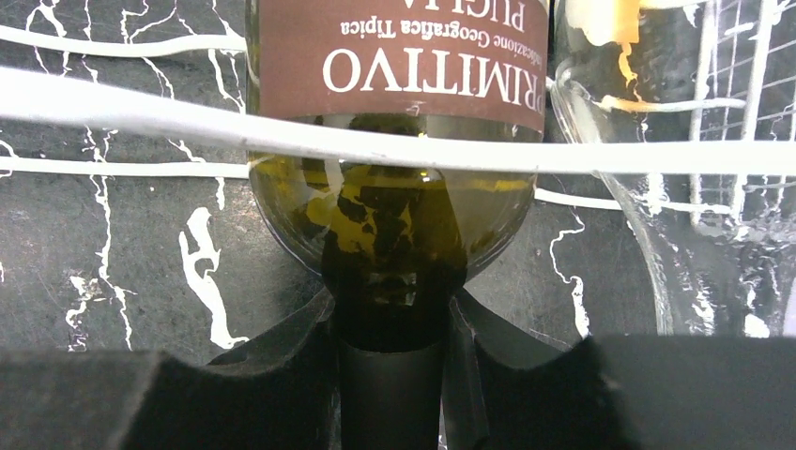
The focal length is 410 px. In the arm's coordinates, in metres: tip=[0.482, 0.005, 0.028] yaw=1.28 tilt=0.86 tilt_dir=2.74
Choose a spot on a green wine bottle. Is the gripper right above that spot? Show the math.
Green wine bottle: pixel (394, 215)
Spot straight below the gripper: (393, 281)
Offset right in the image ~ -0.009 m
Offset up in the image ~ 0.023 m
Image right, in the arm's axes = (cos(yaw), sin(yaw)) = (cos(1.28), sin(1.28)) = (0.287, 0.958)
Image up, in the arm's axes = (-sin(yaw), cos(yaw)) = (-0.958, 0.287)
Move = offset right * image right + offset up * image up = -0.009 * (0.287, 0.958) + 0.023 * (-0.958, 0.287) = (-0.025, -0.002) m
Target = tip + move = (0.482, 0.005) + (-0.025, -0.002) = (0.457, 0.003) m
Distance to move = sqrt((-0.025)**2 + (-0.002)**2) = 0.025 m
Lined up (within 0.02 m)? 0.025 >= 0.02, so no
